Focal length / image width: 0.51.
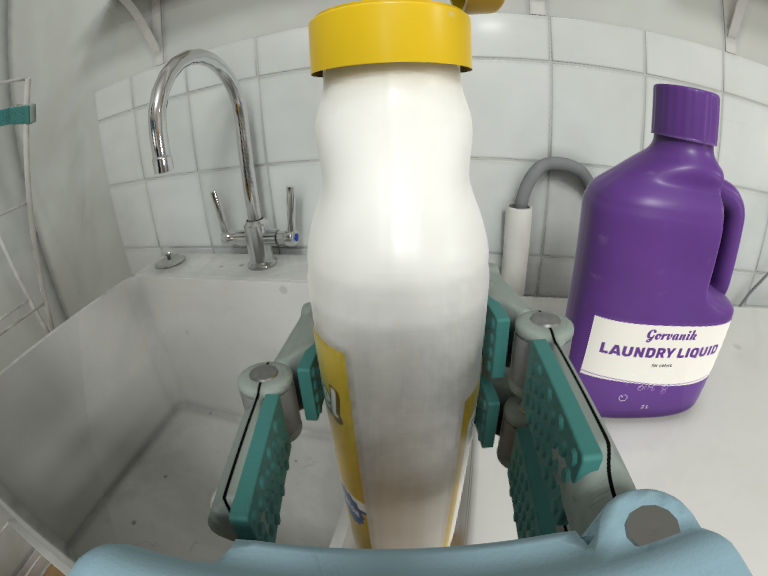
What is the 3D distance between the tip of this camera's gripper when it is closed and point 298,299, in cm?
47.9

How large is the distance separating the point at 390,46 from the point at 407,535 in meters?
0.14

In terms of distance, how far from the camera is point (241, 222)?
68.4cm

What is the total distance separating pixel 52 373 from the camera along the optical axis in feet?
1.50

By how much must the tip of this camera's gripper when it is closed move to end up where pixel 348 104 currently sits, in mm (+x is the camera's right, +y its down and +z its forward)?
(-13, -57, -53)

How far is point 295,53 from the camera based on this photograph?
0.53 meters

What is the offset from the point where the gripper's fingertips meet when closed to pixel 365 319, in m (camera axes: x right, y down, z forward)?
(-0.009, -0.012, -0.056)

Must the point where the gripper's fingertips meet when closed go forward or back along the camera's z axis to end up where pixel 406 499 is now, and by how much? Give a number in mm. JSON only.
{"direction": "back", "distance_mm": 30}

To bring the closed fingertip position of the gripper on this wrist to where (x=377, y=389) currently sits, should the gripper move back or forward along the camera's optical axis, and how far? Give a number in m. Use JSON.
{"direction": "back", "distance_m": 0.049}

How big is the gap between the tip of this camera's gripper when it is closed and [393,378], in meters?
0.05

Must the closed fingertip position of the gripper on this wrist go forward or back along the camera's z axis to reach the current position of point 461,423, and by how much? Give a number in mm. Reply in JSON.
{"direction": "back", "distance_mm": 37}

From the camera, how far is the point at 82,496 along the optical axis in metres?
0.47

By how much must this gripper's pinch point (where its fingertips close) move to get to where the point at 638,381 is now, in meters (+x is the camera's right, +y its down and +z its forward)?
(0.212, 0.061, 0.148)

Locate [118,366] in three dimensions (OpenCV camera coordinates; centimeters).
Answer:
(-50.1, 14.8, 60.6)

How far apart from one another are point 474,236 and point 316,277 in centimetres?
3.3

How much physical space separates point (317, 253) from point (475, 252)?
3.2 cm

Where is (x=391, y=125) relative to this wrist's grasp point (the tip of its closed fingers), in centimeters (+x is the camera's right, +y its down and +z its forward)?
(-0.4, -5.1, -5.6)

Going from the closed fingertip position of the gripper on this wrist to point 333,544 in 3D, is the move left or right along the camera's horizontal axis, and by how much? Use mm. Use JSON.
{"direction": "left", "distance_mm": 39}

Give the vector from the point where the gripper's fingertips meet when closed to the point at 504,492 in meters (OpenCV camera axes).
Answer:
(0.085, 0.135, 0.125)

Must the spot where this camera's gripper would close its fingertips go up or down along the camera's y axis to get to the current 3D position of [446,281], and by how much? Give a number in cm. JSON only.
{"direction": "up", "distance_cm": 2.0}
